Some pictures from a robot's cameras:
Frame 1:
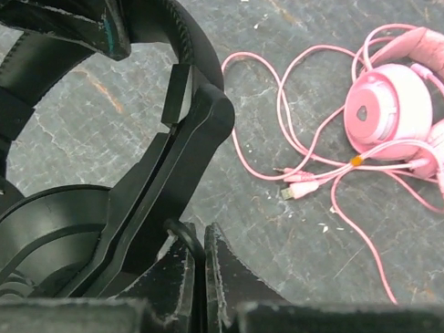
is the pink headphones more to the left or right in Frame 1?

right

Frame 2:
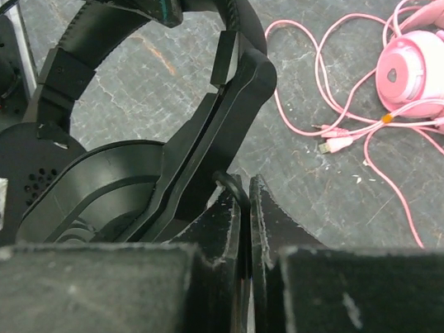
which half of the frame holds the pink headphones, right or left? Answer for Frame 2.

right

